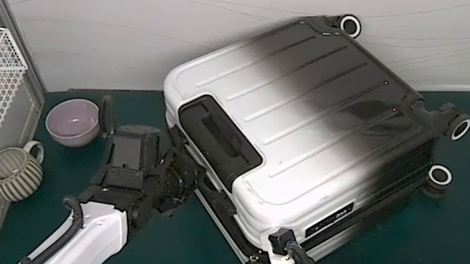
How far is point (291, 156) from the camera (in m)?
0.822
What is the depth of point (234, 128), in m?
0.865
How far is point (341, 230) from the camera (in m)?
0.889
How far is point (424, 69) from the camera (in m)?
1.216
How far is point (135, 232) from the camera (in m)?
0.662
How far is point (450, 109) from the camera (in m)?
0.928
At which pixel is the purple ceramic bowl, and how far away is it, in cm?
(71, 122), 113.3 cm
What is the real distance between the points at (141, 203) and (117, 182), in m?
0.060
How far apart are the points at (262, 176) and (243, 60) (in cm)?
27.9
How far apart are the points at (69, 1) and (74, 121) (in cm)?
25.7
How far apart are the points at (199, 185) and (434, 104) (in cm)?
44.4
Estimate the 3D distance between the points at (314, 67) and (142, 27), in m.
0.408
